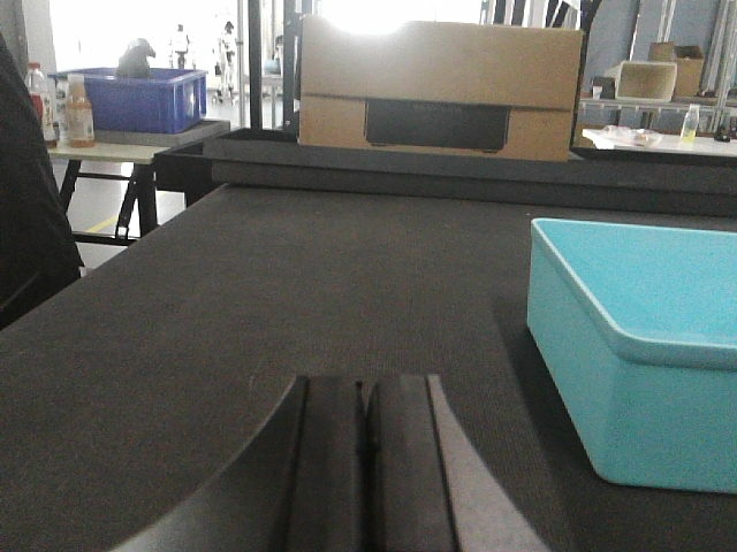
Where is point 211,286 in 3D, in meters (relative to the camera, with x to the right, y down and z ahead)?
(-0.145, 0.036, 0.577)

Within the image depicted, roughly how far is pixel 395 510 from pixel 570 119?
98.2 centimetres

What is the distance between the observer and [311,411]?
0.095 m

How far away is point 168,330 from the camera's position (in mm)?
485

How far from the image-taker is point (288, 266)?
0.640 meters

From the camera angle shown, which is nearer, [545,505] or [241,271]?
[545,505]

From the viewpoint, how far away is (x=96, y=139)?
55.57 inches

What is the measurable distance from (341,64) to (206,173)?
1.538ft

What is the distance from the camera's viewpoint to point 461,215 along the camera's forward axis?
2.868 ft

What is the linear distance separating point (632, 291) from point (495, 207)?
1.415 ft

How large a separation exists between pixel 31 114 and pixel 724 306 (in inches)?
37.12

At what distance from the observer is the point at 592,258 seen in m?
0.508

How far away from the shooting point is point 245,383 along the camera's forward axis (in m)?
0.412

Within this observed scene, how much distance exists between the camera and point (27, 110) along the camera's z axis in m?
0.867

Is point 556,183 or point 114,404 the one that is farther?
point 556,183

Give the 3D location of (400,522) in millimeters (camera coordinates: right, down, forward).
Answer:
(6, 34, 73)

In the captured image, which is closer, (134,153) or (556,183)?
(556,183)
